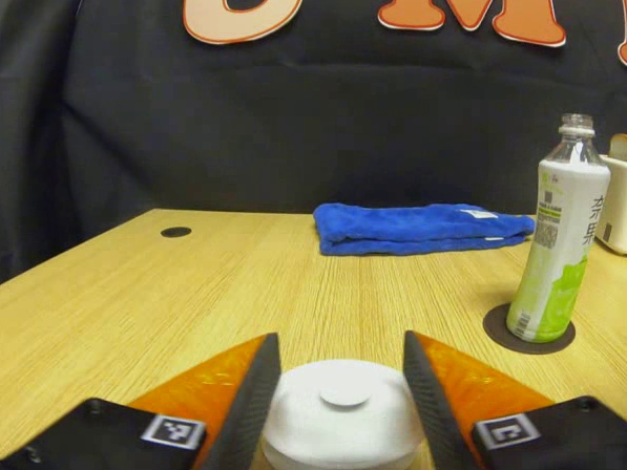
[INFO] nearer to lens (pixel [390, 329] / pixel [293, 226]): Pixel [390, 329].
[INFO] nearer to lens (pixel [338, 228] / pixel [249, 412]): Pixel [249, 412].
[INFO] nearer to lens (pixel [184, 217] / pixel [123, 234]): Pixel [123, 234].
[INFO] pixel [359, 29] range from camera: 489 millimetres.
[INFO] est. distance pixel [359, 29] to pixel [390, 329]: 548 millimetres.
